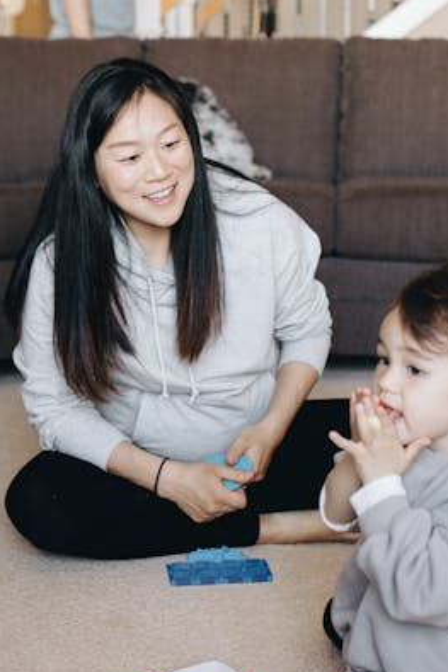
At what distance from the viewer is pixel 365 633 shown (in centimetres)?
124

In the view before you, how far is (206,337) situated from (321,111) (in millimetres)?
1854

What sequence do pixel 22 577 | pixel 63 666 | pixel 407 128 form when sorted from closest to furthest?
1. pixel 63 666
2. pixel 22 577
3. pixel 407 128

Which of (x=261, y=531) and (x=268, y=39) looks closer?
(x=261, y=531)

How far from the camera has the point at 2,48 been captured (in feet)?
11.0

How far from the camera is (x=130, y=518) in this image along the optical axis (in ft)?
5.65

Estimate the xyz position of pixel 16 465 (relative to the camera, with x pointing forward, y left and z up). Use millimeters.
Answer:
(2237, 411, -254)

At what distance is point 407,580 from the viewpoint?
111 cm

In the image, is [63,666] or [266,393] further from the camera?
[266,393]

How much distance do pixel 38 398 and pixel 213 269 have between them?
33cm

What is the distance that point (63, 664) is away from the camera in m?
1.45

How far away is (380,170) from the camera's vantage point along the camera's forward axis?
334 centimetres

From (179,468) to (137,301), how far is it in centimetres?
27

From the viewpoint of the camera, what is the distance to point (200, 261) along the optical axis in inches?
64.4

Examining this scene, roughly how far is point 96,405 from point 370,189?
4.69ft

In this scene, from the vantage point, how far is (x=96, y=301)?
161 cm

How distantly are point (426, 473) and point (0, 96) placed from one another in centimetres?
242

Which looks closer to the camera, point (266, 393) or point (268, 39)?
point (266, 393)

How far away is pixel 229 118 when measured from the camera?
3097mm

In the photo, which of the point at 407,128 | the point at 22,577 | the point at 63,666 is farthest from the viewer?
the point at 407,128

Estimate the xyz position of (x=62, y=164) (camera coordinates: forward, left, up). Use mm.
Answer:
(1574, 232, 245)

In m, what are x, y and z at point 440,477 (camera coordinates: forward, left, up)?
(1.18, -0.22, -0.15)

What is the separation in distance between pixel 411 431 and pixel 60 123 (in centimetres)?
236
